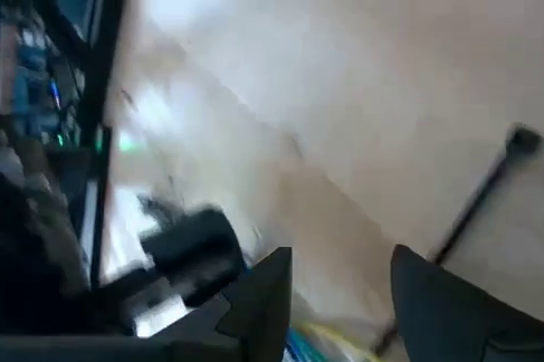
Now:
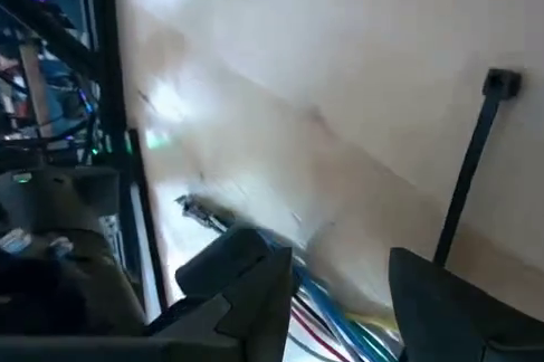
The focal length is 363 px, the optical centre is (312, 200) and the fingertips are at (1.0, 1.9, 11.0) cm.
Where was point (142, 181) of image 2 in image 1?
[103, 179]
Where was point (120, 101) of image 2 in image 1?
[101, 95]
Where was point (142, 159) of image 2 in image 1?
[109, 157]
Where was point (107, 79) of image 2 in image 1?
[95, 73]
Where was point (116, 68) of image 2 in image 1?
[107, 64]
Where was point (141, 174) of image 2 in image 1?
[104, 172]
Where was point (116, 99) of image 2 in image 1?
[99, 93]
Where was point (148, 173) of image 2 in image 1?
[111, 172]
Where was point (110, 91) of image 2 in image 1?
[95, 83]
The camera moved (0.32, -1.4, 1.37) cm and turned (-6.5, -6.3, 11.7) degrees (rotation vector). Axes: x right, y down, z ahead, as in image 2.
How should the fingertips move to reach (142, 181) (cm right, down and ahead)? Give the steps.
Same point in image 1: (103, 179)
Lens distortion: small
Without the rotation = (103, 179) rotated by (6.5, 6.3, -11.7) degrees = (148, 177)
Shift in x = 148 - 142 = 6 px, too small to triangulate
Depth by eye ≈ 30.0 cm
Right of the camera = (x - centre x) · depth / focal length = (142 - 312) · 30.0 / 363 = -14.0 cm
Down from the camera = (y - centre y) · depth / focal length = (181 - 200) · 30.0 / 363 = -1.6 cm
Offset = (right, down, depth) - fingertips = (-14.0, -1.6, 30.0) - (1.0, 1.9, 11.0) = (-15.0, -3.5, 19.0) cm
Would closing now pinch that exact spot? no
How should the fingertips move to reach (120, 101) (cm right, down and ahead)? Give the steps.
Same point in image 1: (101, 95)
Lens distortion: small
Without the rotation = (101, 95) rotated by (6.5, 6.3, -11.7) degrees = (125, 97)
Shift in x = 125 - 120 = 5 px, too small to triangulate
Depth by eye ≈ 29.0 cm
Right of the camera ≈ -15.5 cm
Down from the camera ≈ -8.0 cm
Offset = (right, down, depth) - fingertips = (-15.5, -8.0, 29.0) - (1.0, 1.9, 11.0) = (-16.5, -9.9, 18.0) cm
Would closing now pinch that exact spot? no
